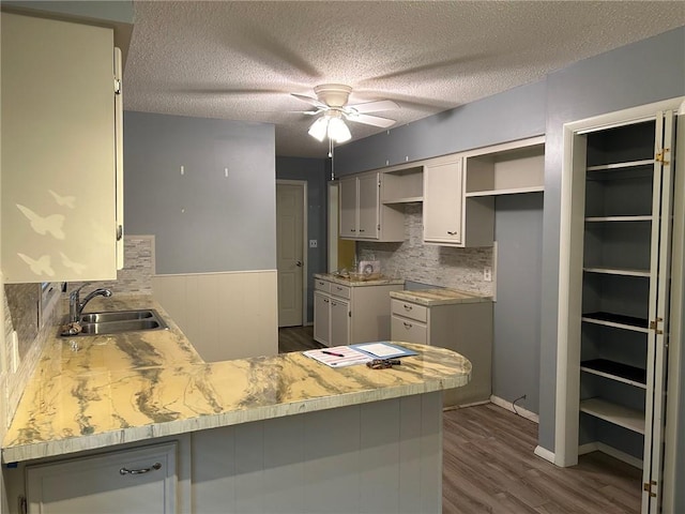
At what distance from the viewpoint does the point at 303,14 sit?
2383 millimetres

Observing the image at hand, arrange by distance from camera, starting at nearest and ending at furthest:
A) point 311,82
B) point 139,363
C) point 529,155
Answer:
point 139,363, point 311,82, point 529,155

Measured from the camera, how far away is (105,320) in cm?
348

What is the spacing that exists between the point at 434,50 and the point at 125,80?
204 cm

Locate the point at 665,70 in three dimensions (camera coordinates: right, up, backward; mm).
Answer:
(1627, 942, -2611)

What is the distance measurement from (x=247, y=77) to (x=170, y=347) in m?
1.80

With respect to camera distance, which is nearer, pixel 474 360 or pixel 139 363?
pixel 139 363

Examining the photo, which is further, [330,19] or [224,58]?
[224,58]

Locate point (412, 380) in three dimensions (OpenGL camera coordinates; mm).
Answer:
(244, -430, -1803)

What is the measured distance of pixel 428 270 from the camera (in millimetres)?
5180

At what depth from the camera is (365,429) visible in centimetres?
189

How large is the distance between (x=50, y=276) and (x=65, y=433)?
46cm

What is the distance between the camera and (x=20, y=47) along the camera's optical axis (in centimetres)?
150

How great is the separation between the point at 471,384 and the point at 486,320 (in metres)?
0.54

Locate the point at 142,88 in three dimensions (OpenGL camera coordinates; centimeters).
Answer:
(-140, 118, -363)

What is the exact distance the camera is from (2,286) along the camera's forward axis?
1412 mm

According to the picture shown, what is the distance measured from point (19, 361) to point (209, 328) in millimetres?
3055

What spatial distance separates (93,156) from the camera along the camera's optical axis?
1587 mm

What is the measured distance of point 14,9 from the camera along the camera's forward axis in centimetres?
149

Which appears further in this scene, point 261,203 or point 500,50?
point 261,203

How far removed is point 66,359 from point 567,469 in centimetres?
286

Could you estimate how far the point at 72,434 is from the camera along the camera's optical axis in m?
1.38

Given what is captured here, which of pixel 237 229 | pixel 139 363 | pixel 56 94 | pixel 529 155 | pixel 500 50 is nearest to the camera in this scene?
pixel 56 94
